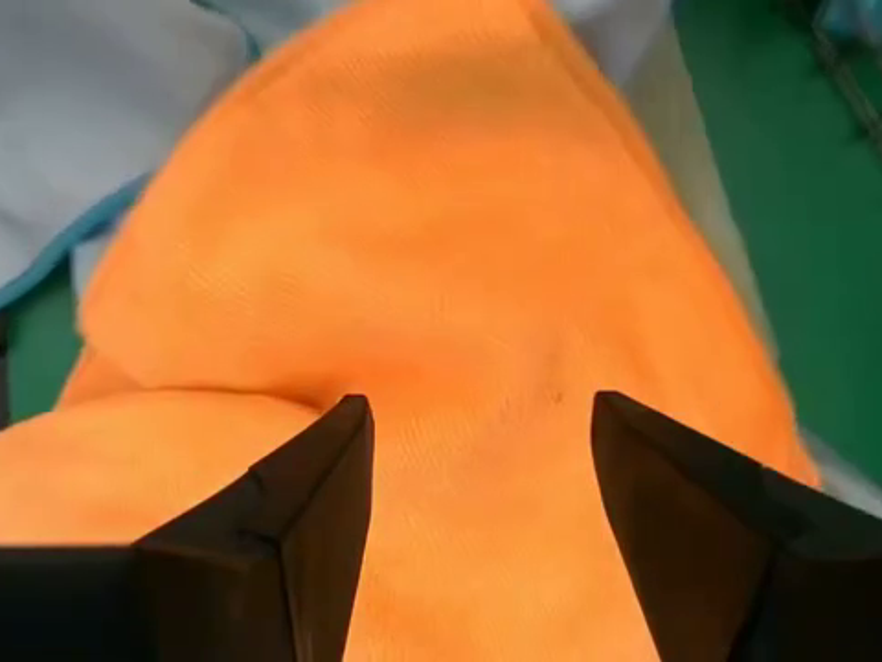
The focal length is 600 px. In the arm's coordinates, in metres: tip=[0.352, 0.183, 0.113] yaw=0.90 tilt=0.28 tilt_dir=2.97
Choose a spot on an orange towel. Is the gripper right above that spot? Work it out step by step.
Orange towel: pixel (410, 239)
Spot straight below the gripper: (488, 377)
Offset right in the picture ≈ -0.021 m
Offset up in the picture ≈ 0.037 m
Picture right, in the arm's axes = (cos(yaw), sin(yaw)) = (cos(0.90), sin(0.90)) = (0.622, 0.783)
Picture up, in the arm's axes = (-sin(yaw), cos(yaw)) = (-0.783, 0.622)
Move = offset right · picture right + offset up · picture up = -0.021 · (0.622, 0.783) + 0.037 · (-0.783, 0.622) = (-0.042, 0.007) m
Goal = tip + move = (0.352, 0.183) + (-0.042, 0.007) = (0.310, 0.190) m
Distance to move = √((-0.042)² + 0.007²) = 0.043 m
Lined up (within 0.02 m)? 0.043 ≥ 0.02, so no
